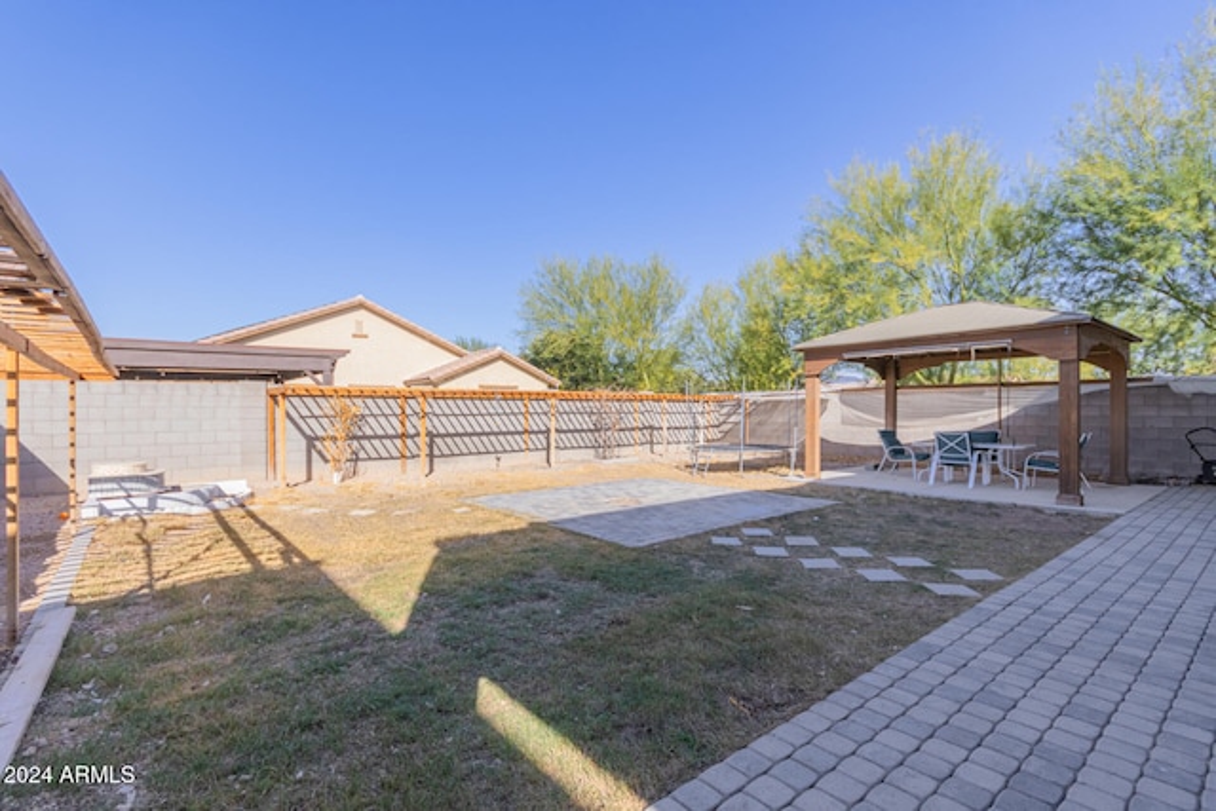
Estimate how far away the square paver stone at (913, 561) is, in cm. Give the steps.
Edges: (890, 561), (931, 563)
Physical size ≈ 33.1 cm
Apparent size = √((931 − 890)² + (563 − 561)²) = 41 px
Focal length ≈ 540 px
Distance from the camera = focal length × physical size / apparent size = 540 × 33.1 / 41 = 436.0 cm
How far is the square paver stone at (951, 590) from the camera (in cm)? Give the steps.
Edges: (926, 588), (977, 592)
Physical size ≈ 34.4 cm
Apparent size = √((977 − 926)² + (592 − 588)²) = 51 px
Distance from the camera = focal length × physical size / apparent size = 540 × 34.4 / 51 = 364.2 cm
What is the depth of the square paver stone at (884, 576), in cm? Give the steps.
Edges: (859, 575), (902, 575)
Physical size ≈ 31.4 cm
Apparent size = 902 − 859 = 43 px
Distance from the camera = focal length × physical size / apparent size = 540 × 31.4 / 43 = 394.3 cm
